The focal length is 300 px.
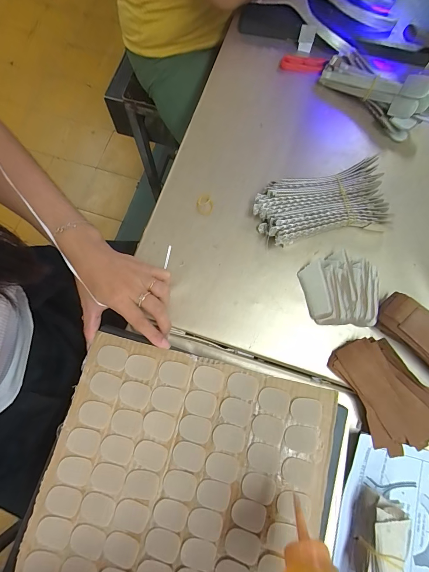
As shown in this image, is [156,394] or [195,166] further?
[195,166]

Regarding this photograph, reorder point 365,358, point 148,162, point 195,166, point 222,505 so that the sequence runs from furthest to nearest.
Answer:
point 148,162
point 195,166
point 365,358
point 222,505

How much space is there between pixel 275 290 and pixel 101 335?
0.733ft

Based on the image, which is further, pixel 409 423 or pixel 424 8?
pixel 424 8

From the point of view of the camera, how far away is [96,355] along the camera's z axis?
34.4 cm

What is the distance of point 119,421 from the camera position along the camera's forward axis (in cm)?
32.7

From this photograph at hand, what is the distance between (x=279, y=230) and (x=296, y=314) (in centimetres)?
10.9

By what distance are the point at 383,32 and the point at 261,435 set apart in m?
0.621

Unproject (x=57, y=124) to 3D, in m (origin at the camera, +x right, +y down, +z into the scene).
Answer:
(-0.737, -0.761, 1.392)

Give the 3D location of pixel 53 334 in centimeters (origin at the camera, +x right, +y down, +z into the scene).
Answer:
(-22.1, 6.6, 40.6)

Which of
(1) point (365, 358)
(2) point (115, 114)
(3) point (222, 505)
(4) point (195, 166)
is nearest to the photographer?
(3) point (222, 505)

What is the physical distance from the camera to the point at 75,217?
359mm

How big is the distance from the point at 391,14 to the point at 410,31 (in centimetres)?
6.3

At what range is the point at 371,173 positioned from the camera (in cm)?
40.1

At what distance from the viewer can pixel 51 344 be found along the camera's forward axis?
402mm

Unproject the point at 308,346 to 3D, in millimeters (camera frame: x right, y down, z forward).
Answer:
(118, 76, 371)

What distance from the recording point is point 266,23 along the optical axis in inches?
19.06

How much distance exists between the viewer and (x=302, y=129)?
1.475ft

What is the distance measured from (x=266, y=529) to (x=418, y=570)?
0.562ft

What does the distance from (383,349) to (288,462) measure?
16.7 cm

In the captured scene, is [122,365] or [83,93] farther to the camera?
[83,93]

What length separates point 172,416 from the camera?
0.329m

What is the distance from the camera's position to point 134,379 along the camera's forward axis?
33.7 centimetres
